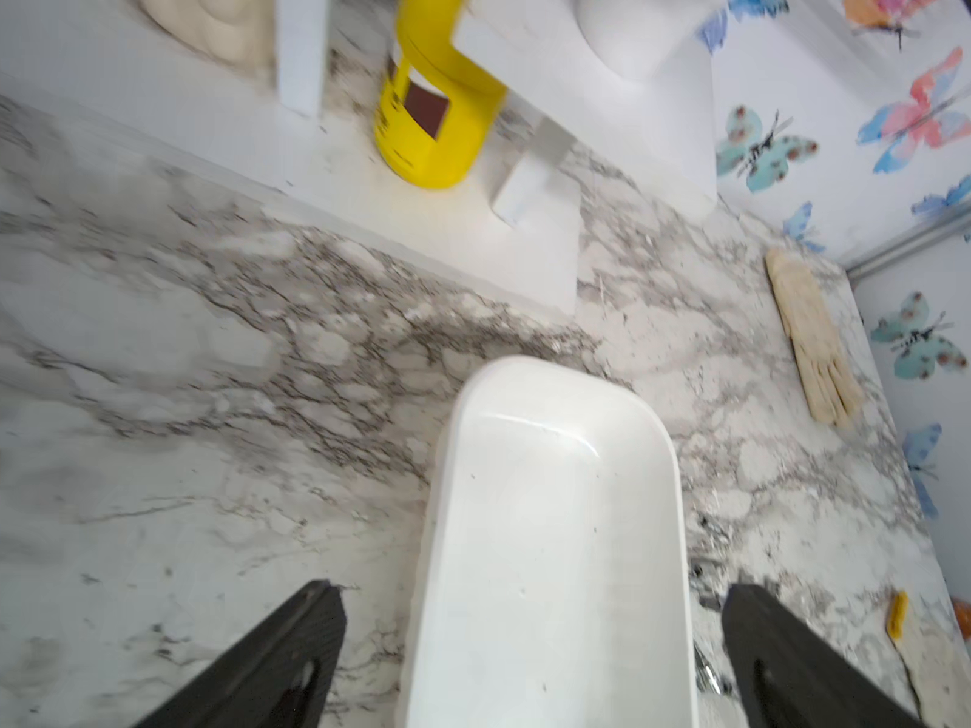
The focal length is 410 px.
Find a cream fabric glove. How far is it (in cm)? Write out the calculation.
Location: (826, 375)
Edge pixels: (789, 252), (843, 425)
Apparent size = sqrt((843 - 789)^2 + (425 - 252)^2) = 181 px
True size: about 24.8 cm
Depth = focal length * true size / apparent size = 410 * 24.8 / 181 = 56.2 cm
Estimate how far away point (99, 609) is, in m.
0.172
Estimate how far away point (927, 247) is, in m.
0.685
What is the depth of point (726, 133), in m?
0.544
